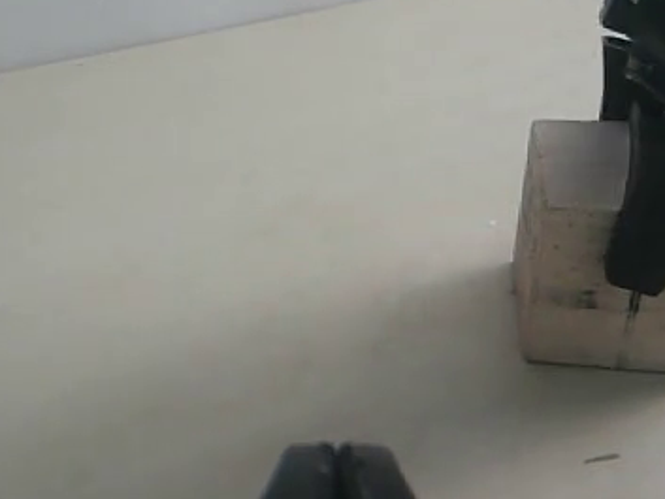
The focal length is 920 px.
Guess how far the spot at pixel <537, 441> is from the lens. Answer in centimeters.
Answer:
Approximately 34.7 cm.
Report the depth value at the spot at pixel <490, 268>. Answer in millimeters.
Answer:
Depth: 439 mm.
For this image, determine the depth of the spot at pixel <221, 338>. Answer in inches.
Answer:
I'd estimate 16.0 in.
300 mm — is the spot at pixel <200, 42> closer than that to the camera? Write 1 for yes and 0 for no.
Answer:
0
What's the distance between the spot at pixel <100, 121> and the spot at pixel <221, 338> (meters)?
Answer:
Approximately 0.244 m.
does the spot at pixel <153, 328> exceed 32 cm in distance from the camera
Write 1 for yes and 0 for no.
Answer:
1
